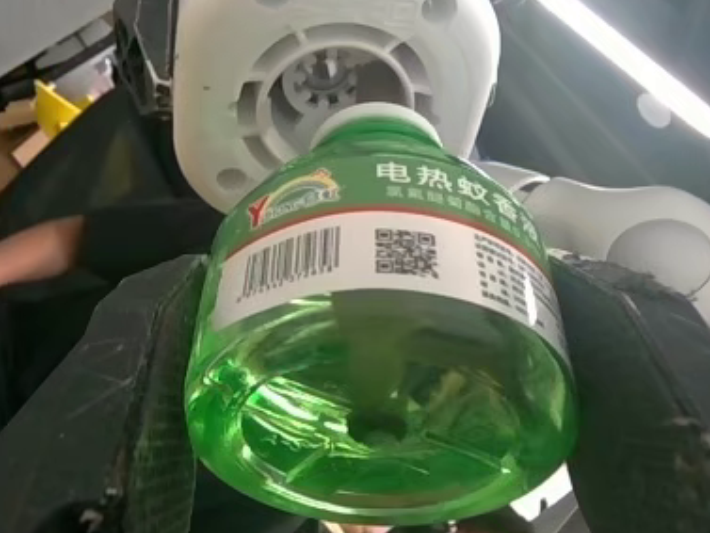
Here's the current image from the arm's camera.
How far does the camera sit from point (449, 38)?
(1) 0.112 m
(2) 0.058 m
(1) 0.112 m
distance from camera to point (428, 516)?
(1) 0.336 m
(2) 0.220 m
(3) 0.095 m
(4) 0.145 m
(3) 0.095 m
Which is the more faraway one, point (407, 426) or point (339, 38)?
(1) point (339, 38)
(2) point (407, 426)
(1) point (339, 38)
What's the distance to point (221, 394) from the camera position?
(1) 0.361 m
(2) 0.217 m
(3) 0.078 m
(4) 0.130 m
(3) 0.078 m
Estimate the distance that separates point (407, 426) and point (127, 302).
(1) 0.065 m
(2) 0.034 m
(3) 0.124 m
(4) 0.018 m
(2) 0.034 m
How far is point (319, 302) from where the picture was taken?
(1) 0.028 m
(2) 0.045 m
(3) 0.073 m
(3) 0.073 m
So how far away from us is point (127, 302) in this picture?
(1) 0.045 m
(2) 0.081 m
(2) 0.081 m
